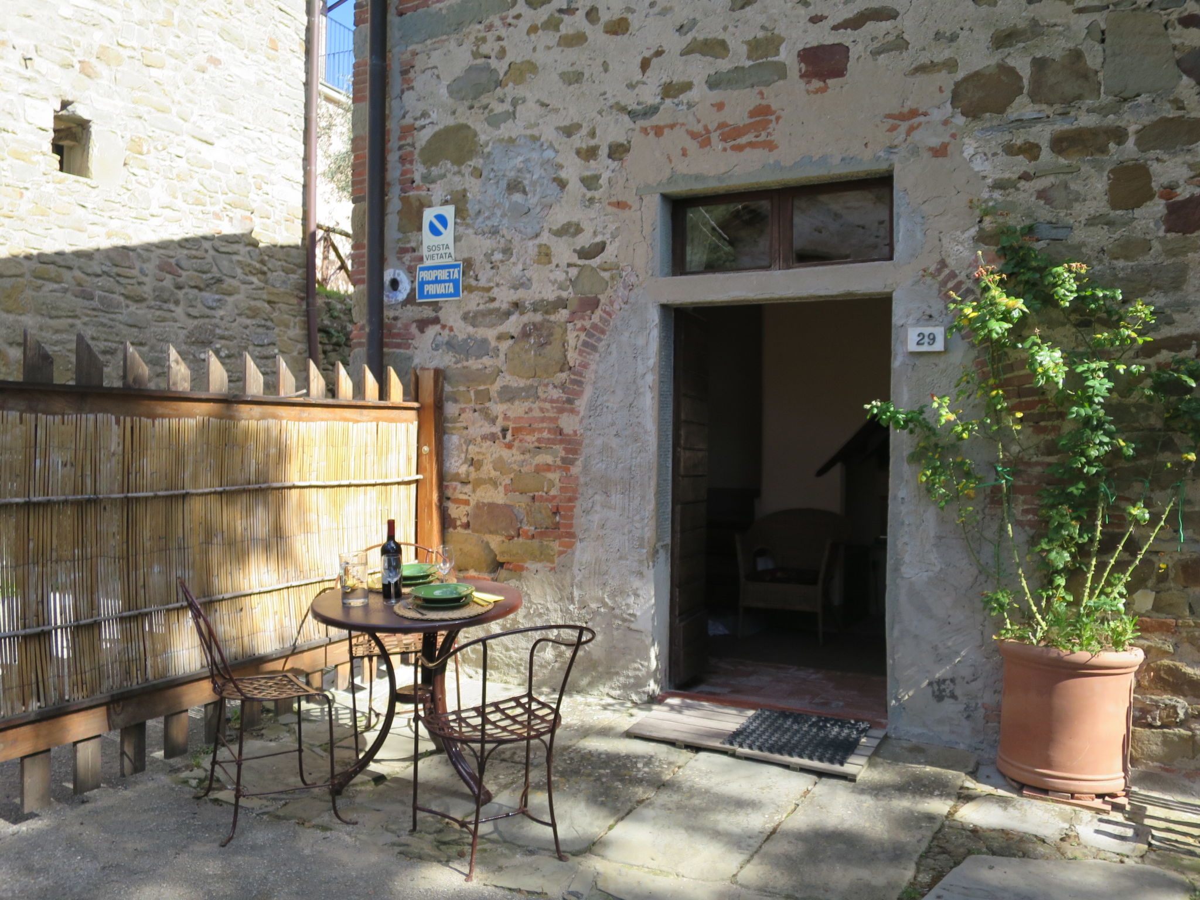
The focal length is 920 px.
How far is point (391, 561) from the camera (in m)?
3.891
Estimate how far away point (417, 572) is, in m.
4.059
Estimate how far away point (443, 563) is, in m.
3.953
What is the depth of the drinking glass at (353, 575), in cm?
382.0
